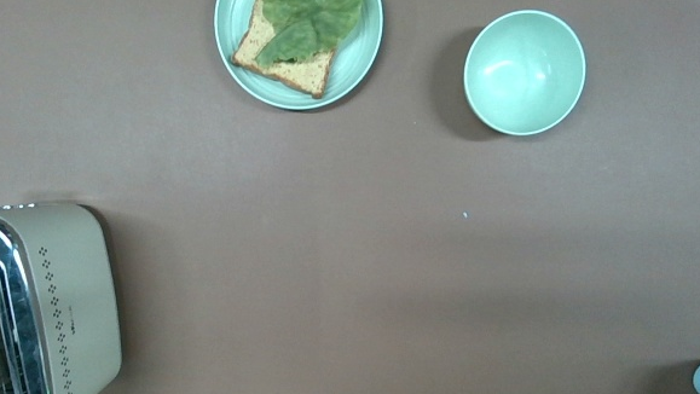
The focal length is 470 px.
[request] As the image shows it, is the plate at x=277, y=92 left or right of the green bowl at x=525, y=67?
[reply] left
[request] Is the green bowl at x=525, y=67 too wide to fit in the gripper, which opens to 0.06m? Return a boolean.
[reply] true
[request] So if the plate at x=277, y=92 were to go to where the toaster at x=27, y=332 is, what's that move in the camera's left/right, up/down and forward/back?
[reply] left by 0.234m; down by 0.275m; back by 0.116m
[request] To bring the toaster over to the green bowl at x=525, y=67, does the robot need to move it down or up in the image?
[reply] up
